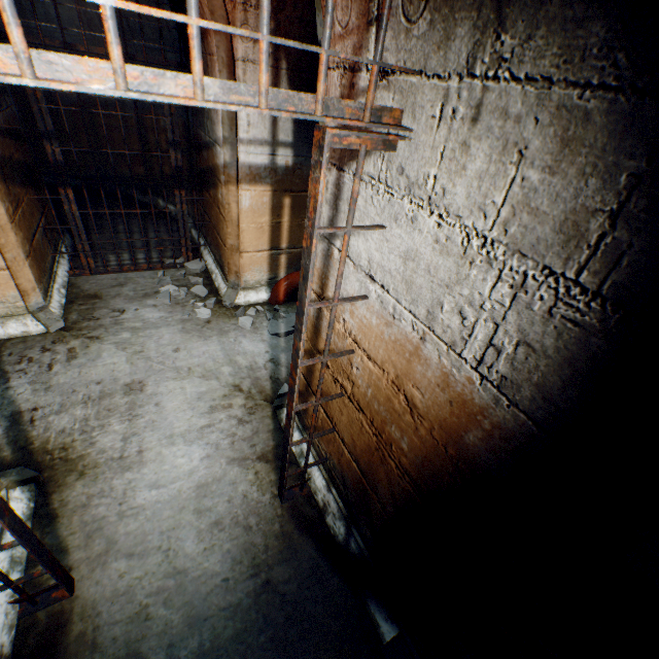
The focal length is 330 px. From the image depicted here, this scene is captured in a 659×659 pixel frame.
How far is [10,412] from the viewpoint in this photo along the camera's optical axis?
7.81ft

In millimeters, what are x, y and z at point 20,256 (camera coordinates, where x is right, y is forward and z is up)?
(-2608, 2777, 612)

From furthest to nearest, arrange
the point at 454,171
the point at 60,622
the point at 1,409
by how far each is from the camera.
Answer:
the point at 1,409 > the point at 60,622 > the point at 454,171

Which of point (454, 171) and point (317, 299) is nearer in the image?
point (454, 171)

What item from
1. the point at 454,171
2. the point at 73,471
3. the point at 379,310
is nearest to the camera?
the point at 454,171

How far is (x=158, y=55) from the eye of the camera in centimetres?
448

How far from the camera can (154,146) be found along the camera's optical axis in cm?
545

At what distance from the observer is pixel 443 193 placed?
3.16 ft

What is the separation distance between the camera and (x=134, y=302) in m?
3.63

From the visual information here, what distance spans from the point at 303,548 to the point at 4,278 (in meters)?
3.20

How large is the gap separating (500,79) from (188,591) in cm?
244

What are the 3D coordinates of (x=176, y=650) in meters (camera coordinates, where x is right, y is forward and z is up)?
(-0.72, 1.54, -1.50)

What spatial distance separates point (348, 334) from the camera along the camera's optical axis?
5.24 ft

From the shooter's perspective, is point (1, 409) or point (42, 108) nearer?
point (1, 409)

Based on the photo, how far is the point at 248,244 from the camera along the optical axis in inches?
141

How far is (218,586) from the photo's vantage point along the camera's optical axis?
176 cm

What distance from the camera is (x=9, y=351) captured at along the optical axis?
283 cm

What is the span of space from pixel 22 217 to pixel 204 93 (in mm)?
3325

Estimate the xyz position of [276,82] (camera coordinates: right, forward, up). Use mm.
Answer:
(-456, 2834, 2121)

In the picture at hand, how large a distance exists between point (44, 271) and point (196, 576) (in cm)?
322

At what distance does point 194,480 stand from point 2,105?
3787 millimetres

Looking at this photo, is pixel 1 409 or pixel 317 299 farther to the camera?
pixel 1 409

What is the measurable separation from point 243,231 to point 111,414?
2086 mm
